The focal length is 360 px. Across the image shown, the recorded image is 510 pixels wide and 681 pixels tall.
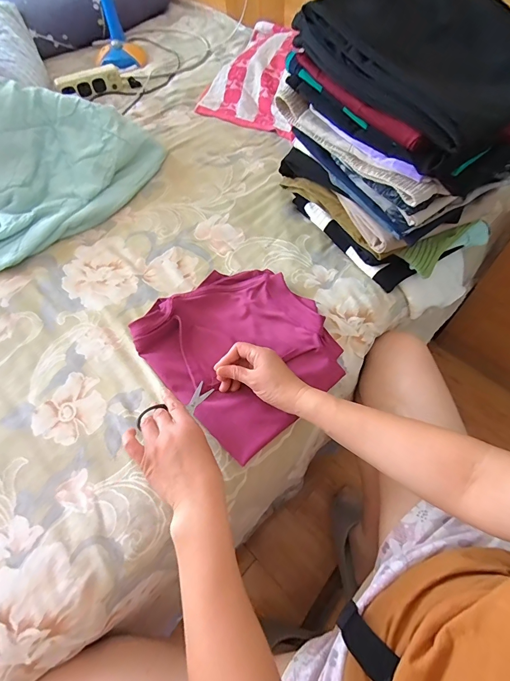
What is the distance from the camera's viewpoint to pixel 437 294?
0.65 meters

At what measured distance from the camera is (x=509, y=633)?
0.866 feet

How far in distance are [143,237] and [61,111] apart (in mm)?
344

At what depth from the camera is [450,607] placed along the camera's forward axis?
1.065ft

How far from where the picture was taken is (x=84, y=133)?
75.7cm

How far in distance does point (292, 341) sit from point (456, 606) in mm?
368

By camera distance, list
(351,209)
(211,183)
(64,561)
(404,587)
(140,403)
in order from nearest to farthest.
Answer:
(404,587), (64,561), (140,403), (351,209), (211,183)

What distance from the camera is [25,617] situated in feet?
1.34

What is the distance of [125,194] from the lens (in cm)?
77.2

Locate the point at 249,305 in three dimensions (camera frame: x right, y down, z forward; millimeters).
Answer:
(-10, -60, 609)

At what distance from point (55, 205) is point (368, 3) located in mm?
619

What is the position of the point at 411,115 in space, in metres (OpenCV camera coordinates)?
(0.186, -0.266, 0.424)

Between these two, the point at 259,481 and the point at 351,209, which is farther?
the point at 351,209

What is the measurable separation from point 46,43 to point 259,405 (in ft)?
4.37

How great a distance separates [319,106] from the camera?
53.3cm

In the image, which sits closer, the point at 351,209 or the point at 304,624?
the point at 351,209

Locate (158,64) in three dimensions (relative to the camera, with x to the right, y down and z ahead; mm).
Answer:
(-292, -838, 1086)

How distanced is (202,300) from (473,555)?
506 mm

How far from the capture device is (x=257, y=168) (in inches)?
31.71

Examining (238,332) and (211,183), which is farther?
(211,183)

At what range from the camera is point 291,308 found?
1.952 ft

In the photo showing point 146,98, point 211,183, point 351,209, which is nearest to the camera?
point 351,209

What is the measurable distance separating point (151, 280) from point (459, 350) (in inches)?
33.76
